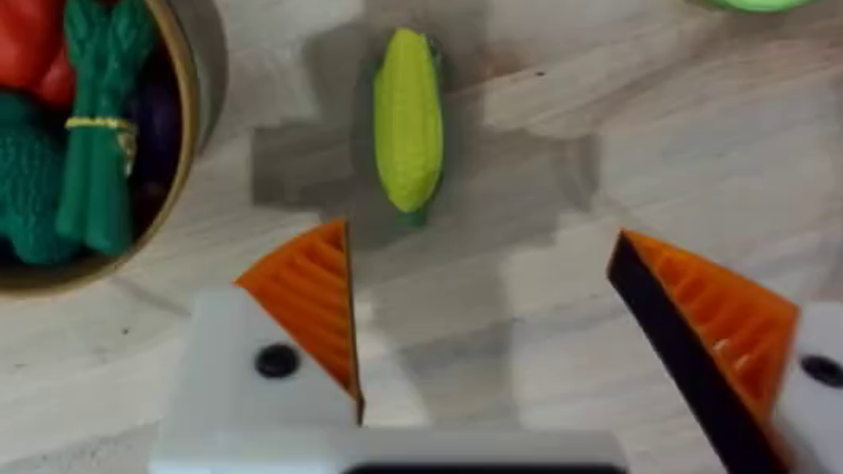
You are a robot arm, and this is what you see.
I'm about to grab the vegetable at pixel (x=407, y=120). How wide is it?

1.3 inches

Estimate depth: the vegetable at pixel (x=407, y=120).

10.7 inches

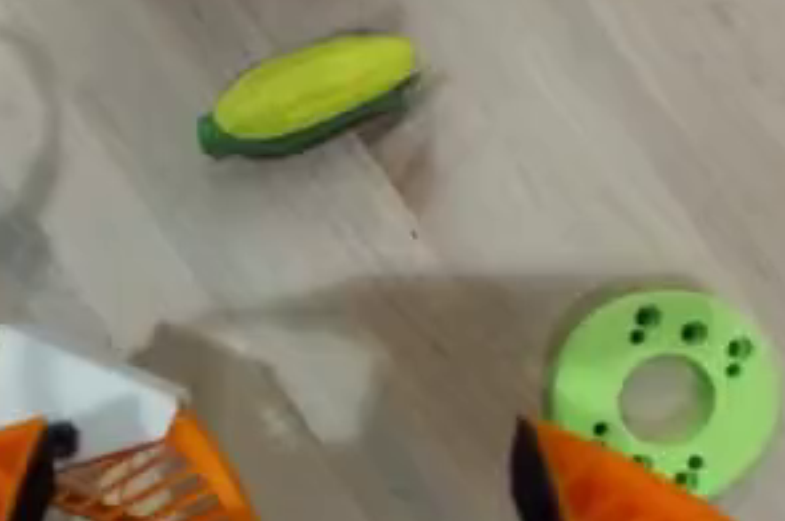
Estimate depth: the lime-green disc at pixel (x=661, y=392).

16.3 inches

